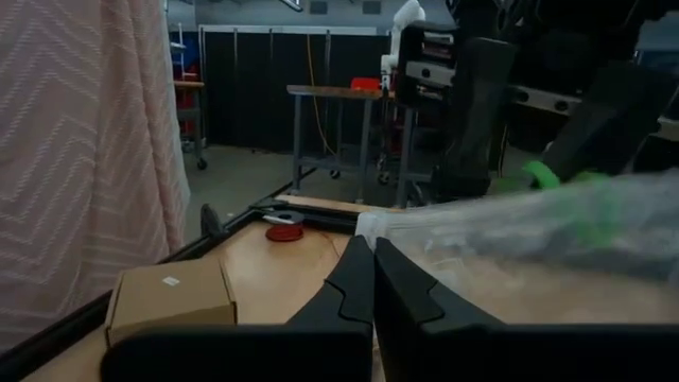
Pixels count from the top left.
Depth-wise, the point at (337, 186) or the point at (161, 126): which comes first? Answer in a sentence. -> The point at (161, 126) is closest.
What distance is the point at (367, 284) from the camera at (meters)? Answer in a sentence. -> I'd estimate 0.07m.
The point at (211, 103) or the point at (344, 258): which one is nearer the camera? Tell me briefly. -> Should be the point at (344, 258).
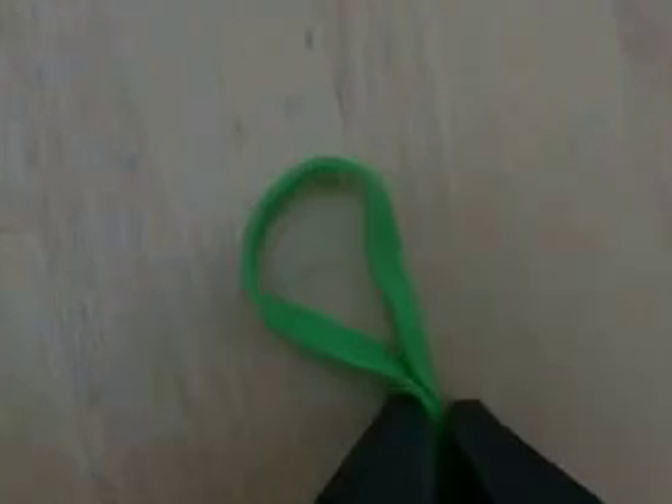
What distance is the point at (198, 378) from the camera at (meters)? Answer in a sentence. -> I'd estimate 0.11m.
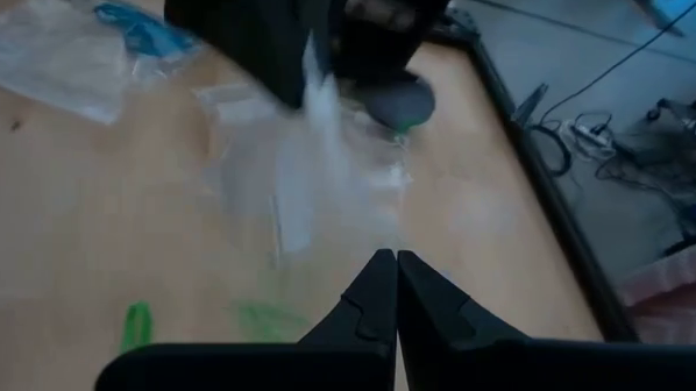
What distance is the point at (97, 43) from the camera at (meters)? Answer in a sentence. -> I'd estimate 0.34m.
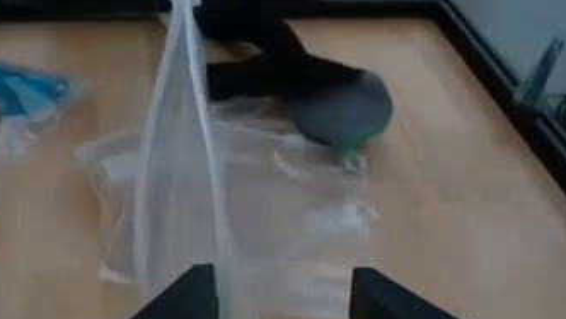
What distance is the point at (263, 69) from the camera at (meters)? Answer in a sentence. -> I'd estimate 0.43m.
